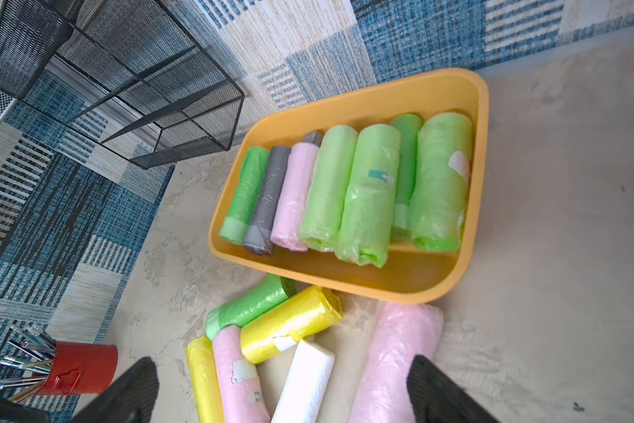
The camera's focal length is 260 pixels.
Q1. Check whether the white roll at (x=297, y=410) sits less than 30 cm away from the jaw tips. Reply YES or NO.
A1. YES

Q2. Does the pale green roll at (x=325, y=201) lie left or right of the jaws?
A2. Right

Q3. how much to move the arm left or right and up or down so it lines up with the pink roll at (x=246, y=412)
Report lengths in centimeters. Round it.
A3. 4 cm to the left and 23 cm down

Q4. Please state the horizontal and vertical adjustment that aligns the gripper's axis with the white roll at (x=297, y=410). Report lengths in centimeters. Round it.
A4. 2 cm to the right and 20 cm down

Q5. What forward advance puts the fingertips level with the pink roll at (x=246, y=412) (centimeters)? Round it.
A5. 12 cm

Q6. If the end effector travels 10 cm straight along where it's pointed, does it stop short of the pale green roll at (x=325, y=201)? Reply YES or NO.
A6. YES

